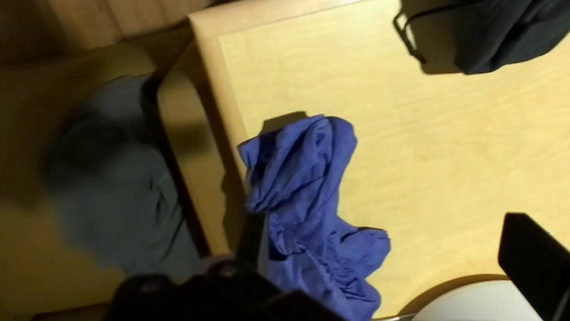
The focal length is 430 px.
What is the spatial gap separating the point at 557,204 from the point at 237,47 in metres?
0.472

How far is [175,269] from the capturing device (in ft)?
2.914

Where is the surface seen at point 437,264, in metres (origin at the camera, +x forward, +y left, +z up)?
(0.597, -0.215, -0.146)

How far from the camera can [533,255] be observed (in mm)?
132

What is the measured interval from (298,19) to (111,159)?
441 mm

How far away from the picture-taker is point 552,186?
0.563 meters

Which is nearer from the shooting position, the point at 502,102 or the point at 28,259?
the point at 502,102

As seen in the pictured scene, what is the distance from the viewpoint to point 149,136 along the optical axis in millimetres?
731

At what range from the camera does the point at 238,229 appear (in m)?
0.648

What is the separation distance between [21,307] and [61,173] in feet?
1.425

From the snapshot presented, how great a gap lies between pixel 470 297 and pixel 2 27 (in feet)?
4.123

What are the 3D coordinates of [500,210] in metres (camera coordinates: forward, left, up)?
(0.572, -0.292, -0.068)

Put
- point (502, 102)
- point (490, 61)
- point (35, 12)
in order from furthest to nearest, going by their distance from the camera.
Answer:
1. point (35, 12)
2. point (502, 102)
3. point (490, 61)

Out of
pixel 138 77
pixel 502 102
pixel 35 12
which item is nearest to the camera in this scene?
pixel 502 102

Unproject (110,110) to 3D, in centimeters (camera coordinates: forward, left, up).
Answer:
(73.8, 29.1, 8.2)

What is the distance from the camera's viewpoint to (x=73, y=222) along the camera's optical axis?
79.2 centimetres

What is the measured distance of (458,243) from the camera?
58.8 cm

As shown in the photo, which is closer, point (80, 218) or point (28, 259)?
point (80, 218)

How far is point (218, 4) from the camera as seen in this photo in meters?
1.177

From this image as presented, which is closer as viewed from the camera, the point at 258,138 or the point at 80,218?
the point at 258,138

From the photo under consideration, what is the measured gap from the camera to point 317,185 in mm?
448

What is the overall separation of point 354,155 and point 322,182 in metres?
0.095

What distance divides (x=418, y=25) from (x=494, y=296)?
0.368 metres
